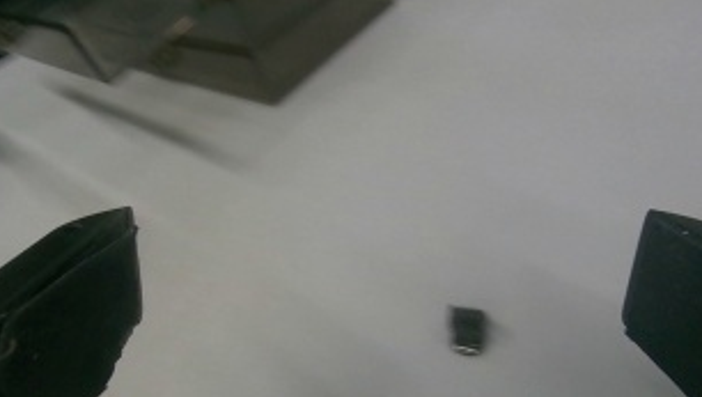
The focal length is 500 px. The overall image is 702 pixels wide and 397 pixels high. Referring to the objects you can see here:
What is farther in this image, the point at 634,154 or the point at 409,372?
the point at 634,154

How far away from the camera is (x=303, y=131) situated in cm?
27.6

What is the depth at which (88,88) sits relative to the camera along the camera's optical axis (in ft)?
1.28

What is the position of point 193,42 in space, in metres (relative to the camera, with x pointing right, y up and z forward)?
(-0.097, 0.097, 0.304)

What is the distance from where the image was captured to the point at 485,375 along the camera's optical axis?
0.16 meters

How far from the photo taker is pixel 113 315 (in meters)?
0.08

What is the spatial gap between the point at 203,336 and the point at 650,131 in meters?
0.20

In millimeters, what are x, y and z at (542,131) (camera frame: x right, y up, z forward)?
(87, 30, 231)

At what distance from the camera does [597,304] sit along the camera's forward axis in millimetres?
166

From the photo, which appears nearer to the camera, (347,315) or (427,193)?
(347,315)

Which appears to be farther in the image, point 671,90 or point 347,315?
point 671,90

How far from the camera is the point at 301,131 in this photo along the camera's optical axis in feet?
0.91

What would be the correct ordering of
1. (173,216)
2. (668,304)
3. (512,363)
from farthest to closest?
(173,216)
(512,363)
(668,304)

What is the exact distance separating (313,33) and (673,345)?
267 mm

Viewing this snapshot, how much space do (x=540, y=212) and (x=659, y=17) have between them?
15.7cm

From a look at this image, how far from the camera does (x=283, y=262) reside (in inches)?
8.30

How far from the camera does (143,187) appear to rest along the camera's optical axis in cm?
27.5

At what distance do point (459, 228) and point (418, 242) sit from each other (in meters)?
0.02

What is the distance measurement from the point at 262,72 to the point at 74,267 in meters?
0.23

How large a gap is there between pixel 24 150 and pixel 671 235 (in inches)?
15.33

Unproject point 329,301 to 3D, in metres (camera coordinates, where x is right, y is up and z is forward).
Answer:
(-0.009, -0.040, 0.192)

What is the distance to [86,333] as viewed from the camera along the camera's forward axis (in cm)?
6.9

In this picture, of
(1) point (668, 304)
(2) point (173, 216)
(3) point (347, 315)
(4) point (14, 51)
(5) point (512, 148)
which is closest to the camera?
(1) point (668, 304)
